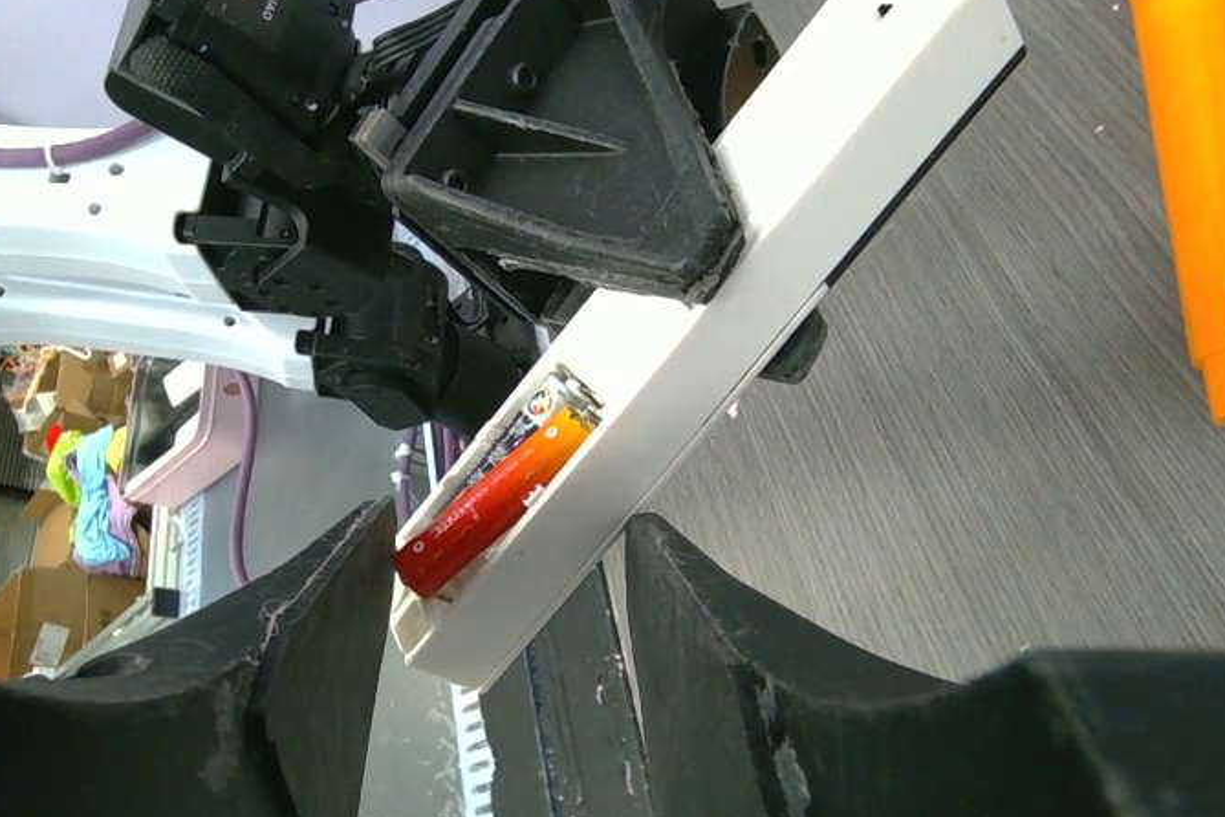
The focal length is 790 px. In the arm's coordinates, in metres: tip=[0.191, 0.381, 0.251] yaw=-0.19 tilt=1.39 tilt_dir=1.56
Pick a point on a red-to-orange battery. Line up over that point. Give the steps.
Red-to-orange battery: at (484, 511)
Going straight down, the gripper lands at: (926, 666)
Error right in the image ≈ 0.004 m
Error up in the image ≈ -0.001 m
Image right, in the arm's axes = (cos(yaw), sin(yaw)) = (cos(-0.19), sin(-0.19)) = (0.982, -0.189)
Image up, in the arm's axes = (-sin(yaw), cos(yaw)) = (0.189, 0.982)
Move = error right · image right + error up · image up = 0.004 · (0.982, -0.189) + (-0.001) · (0.189, 0.982) = (0.004, -0.002) m
Target = tip + move = (0.191, 0.381) + (0.004, -0.002) = (0.195, 0.379) m
Distance to move = √(0.004² + (-0.002)²) = 0.004 m
Lined up before moving (within 0.02 m)? 0.004 < 0.02, so yes
